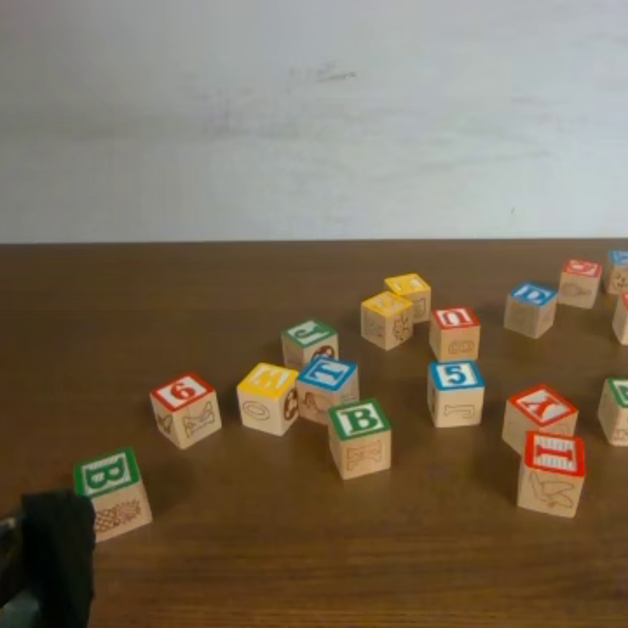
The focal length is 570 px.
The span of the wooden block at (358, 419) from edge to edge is 3.4 cm.
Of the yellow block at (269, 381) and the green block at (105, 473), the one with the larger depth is the yellow block.
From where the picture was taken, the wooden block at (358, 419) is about 32.7 cm away.
